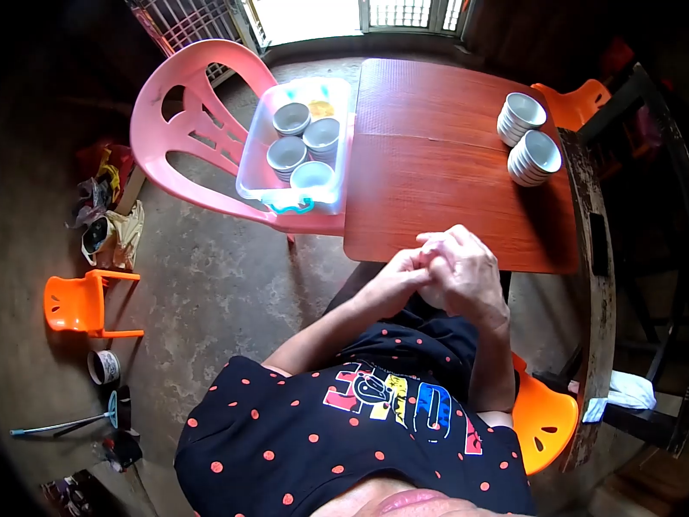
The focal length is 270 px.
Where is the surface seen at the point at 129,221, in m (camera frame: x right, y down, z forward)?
(-1.266, -0.212, 1.163)

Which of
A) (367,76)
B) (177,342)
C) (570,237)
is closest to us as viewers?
(570,237)

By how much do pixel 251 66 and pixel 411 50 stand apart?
3.796 ft

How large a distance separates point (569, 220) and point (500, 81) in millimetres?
438

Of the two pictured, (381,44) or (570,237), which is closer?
(570,237)

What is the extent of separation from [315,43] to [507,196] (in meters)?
1.427

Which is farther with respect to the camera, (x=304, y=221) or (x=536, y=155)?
(x=304, y=221)

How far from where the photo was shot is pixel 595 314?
18.02 inches

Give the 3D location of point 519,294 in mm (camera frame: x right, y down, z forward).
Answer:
(800, 167, 1021)

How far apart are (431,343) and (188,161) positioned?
1.492 m

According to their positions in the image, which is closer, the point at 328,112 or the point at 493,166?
the point at 493,166

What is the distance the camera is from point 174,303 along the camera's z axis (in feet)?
3.741

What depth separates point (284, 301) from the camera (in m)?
1.101

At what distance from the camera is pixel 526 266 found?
18.91 inches

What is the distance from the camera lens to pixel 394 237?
518 mm

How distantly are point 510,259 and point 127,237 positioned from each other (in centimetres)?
178.0

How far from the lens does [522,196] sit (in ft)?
1.634

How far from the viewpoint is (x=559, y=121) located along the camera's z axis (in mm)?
785

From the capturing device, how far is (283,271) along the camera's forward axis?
112.1cm

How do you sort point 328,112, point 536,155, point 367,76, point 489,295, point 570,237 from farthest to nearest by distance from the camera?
point 328,112 > point 367,76 > point 570,237 > point 536,155 > point 489,295

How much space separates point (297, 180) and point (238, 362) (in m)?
0.414

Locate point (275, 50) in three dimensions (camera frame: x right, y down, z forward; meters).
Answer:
(-0.447, -1.277, 1.221)

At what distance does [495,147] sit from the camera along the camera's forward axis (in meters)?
0.529
